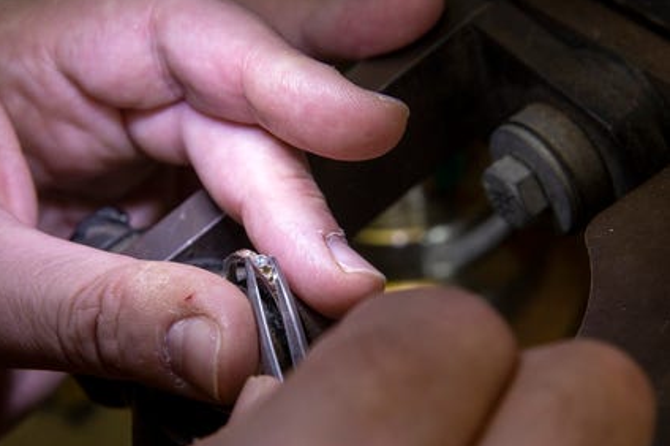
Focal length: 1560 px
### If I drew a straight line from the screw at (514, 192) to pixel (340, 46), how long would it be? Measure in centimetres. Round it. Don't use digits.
six centimetres

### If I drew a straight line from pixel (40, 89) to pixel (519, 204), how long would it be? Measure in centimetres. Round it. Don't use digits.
eleven centimetres

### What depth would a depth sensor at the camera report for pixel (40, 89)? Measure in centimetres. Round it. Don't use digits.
thirty-six centimetres

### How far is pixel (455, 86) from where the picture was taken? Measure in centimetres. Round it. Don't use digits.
thirty-four centimetres

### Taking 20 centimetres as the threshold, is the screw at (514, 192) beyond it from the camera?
yes

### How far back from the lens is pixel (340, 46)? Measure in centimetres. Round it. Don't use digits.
thirty-six centimetres

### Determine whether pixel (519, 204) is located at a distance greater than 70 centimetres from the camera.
no

